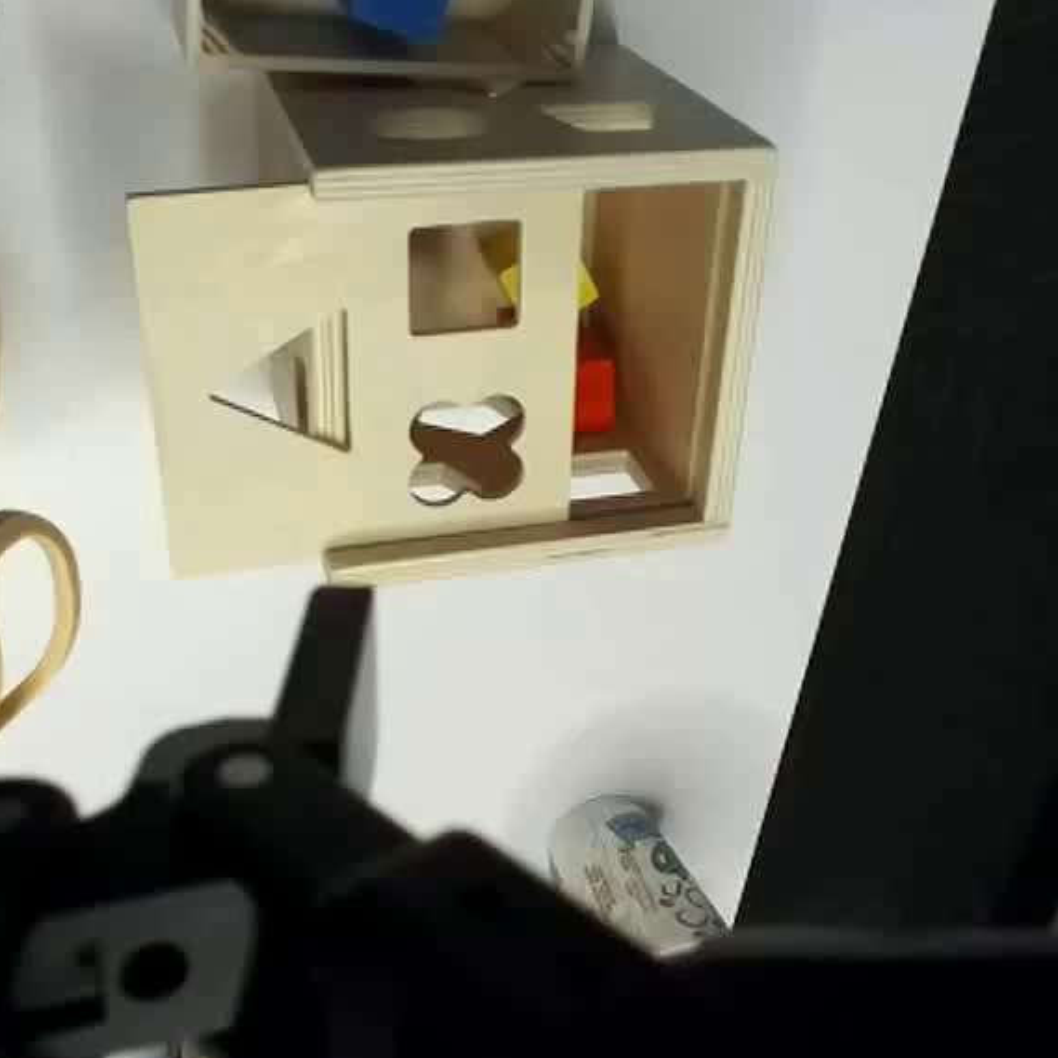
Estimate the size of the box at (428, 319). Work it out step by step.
Actual span ≈ 18.7 cm
Edge pixels: (145, 347), (756, 288)
Span in pixels = √((756 - 145)² + (347 - 288)²) = 614 px
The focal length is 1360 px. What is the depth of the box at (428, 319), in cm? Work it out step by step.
Depth = focal length · actual span / span in pixels = 1360 · 18.7 / 614 = 41.4 cm
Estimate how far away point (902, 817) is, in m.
2.00
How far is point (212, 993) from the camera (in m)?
0.12
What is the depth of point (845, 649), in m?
1.80
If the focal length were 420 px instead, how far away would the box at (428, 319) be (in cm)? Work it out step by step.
Depth = focal length · actual span / span in pixels = 420 · 18.7 / 614 = 12.8 cm
